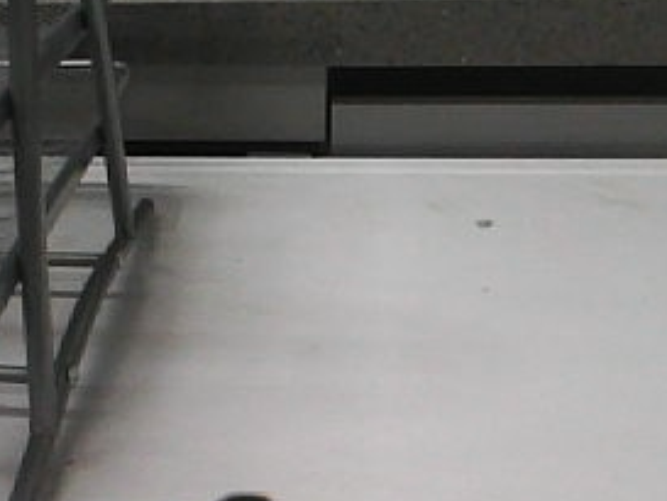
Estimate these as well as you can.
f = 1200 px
distance between the spot at pixel <343, 67> and the spot at pixel <604, 79> (centimeters): 14.5
the spot at pixel <233, 345>/the spot at pixel <489, 216> farther from lens: spot at pixel <489, 216>
greater camera distance (the spot at pixel <218, 345>, the spot at pixel <343, 67>): spot at pixel <343, 67>
